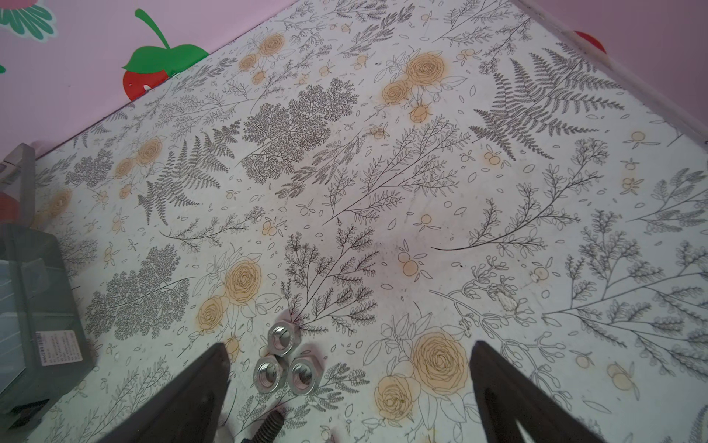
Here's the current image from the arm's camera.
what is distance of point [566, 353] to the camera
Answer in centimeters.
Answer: It's about 16.7 cm away.
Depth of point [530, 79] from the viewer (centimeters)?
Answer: Depth: 24.0 cm.
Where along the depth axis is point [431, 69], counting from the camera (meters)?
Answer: It's 0.273 m away.
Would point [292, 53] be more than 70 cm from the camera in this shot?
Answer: No.
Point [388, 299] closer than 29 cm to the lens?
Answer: Yes.
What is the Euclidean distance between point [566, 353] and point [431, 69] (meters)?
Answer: Estimated: 0.265 m.
